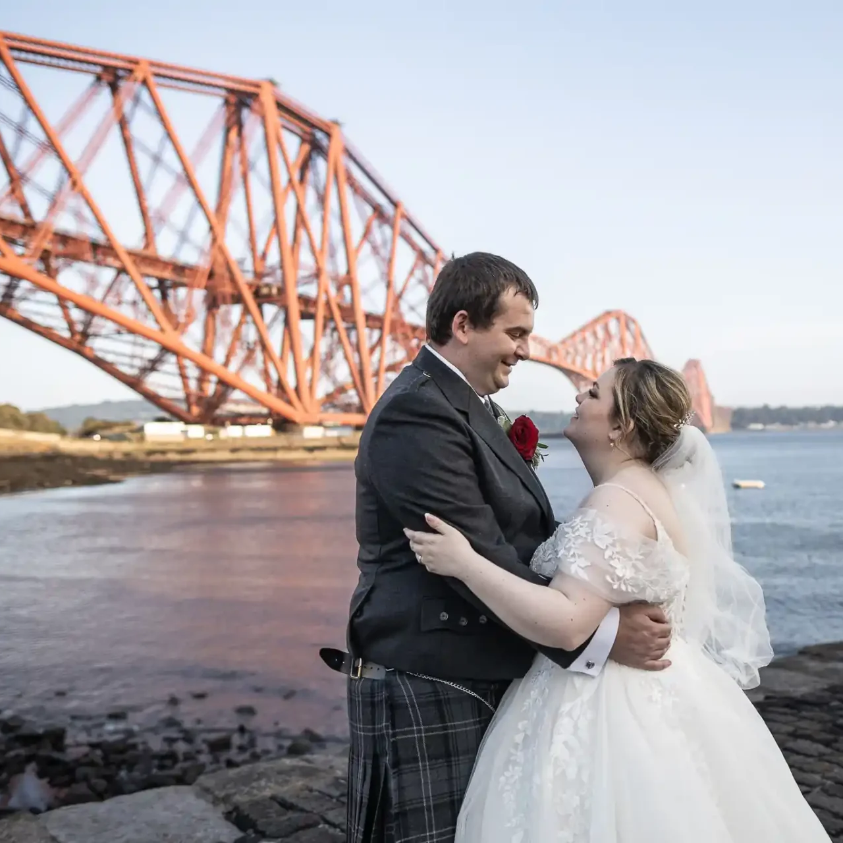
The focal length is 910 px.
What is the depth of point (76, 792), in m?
4.473
